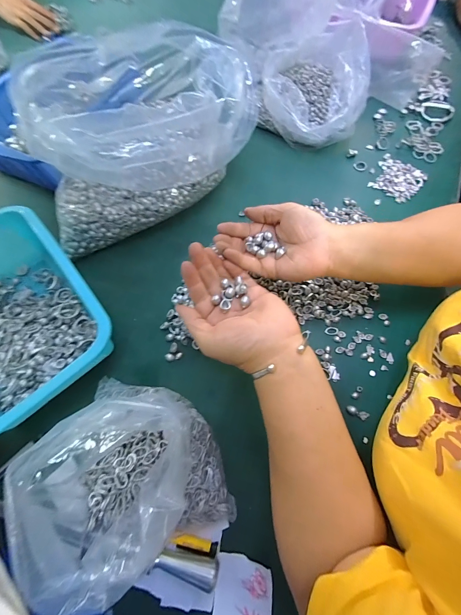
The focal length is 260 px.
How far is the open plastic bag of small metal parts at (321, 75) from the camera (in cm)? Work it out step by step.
Edges: (328, 26), (328, 146)
Real span ≈ 22.0 cm
Apparent span = 146 − 26 = 120 px
Distance = focal length × real span ÷ apparent span = 260 × 22.0 ÷ 120 = 47.7 cm
